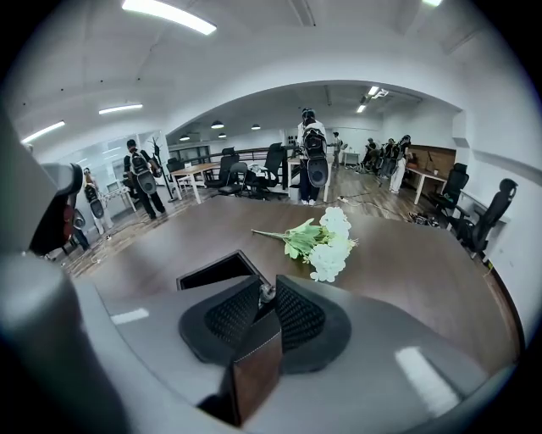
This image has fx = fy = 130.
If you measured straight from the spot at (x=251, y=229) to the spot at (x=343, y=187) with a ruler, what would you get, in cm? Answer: Around 337cm.
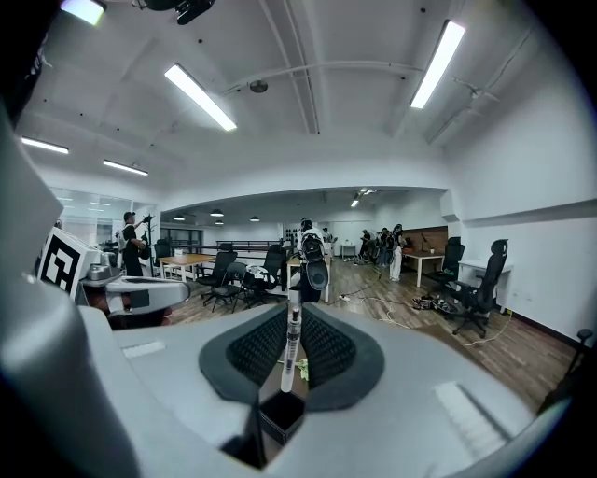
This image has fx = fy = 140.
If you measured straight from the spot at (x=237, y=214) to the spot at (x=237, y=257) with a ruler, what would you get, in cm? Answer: Around 289cm.
